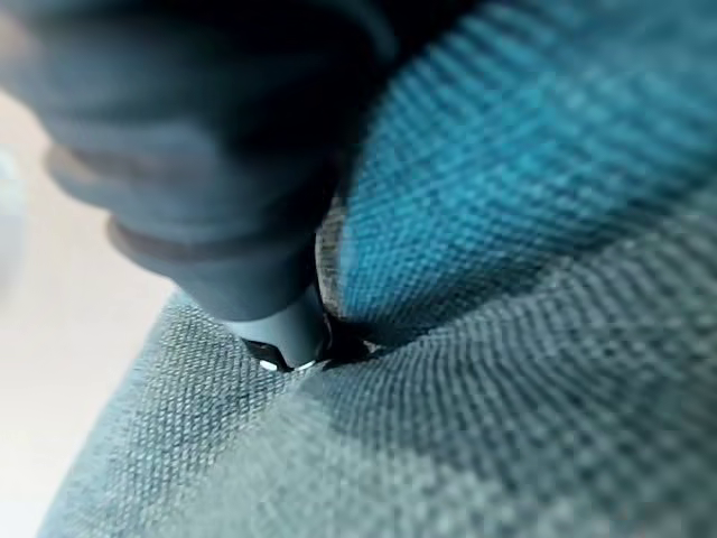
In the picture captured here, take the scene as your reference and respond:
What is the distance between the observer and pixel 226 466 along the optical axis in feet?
0.268

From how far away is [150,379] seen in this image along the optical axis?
0.111m

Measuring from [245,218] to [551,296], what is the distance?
56 mm

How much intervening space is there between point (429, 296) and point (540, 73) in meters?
0.044

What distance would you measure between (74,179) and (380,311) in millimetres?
66

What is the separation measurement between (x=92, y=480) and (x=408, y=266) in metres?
0.109

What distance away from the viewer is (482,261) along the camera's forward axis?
0.069 metres

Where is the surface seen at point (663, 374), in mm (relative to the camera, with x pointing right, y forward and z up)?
(42, 47, -12)

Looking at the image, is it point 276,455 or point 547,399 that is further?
point 276,455

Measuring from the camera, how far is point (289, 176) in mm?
59

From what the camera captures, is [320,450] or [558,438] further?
[320,450]

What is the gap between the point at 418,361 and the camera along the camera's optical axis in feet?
0.252

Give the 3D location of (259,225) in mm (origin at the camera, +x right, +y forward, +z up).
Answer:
(-15, 63, 11)

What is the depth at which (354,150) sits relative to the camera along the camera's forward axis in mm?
68

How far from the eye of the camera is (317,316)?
0.298 feet

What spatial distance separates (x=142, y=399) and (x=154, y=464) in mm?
23

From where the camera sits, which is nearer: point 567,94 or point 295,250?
point 567,94

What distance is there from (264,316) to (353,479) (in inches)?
1.59

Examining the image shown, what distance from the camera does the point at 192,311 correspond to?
0.114m

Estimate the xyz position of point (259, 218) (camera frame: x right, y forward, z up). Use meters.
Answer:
(-0.015, 0.061, 0.012)

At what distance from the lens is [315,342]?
95mm
